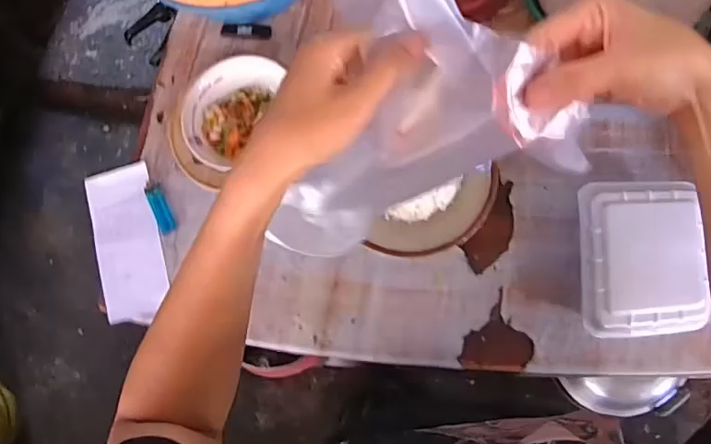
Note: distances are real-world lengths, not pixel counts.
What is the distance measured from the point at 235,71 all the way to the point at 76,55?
49.96 inches

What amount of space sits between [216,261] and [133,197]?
47.2 centimetres

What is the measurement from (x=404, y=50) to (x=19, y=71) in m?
1.787

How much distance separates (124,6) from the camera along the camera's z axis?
1733 millimetres

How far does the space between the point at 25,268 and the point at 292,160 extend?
1535 millimetres

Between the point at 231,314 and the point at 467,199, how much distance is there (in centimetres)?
40.8

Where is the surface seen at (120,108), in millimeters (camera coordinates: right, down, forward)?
(-765, -352, 1707)

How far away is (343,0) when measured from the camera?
0.364m

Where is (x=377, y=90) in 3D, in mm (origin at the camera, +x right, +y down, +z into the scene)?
(13, -75, 318)

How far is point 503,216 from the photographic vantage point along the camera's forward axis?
0.698 metres

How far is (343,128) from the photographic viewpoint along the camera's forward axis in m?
0.324

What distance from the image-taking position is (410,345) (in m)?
0.664

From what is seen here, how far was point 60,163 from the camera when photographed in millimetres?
1641

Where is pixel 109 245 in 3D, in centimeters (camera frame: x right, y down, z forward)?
(-34.0, 4.2, 74.1)

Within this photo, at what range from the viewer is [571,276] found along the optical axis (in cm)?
68.1

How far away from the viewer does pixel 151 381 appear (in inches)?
13.61

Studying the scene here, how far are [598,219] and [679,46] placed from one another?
1.200 feet

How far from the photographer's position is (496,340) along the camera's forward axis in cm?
66.0
